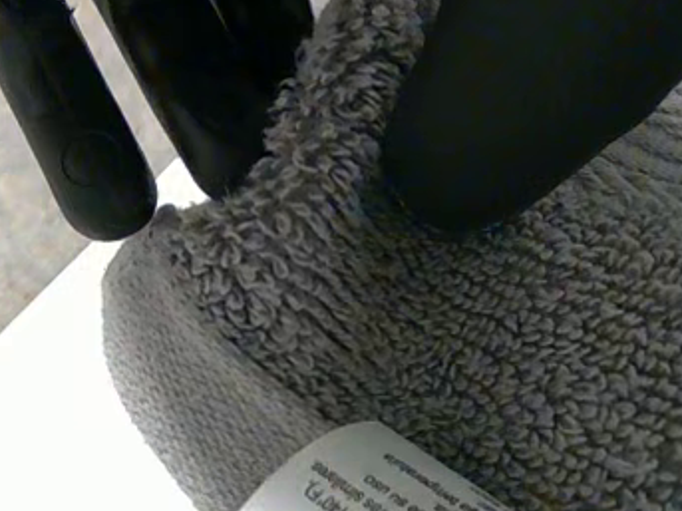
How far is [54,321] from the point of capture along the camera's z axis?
0.49 m

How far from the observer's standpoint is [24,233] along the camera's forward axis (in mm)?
535

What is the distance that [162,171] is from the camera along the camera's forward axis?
1.848ft

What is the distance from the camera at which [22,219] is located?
21.00 inches

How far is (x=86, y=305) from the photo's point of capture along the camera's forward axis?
0.48 metres

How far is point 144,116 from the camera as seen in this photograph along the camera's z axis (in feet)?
1.80

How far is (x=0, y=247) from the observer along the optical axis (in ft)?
1.74

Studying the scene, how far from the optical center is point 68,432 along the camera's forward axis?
375 mm
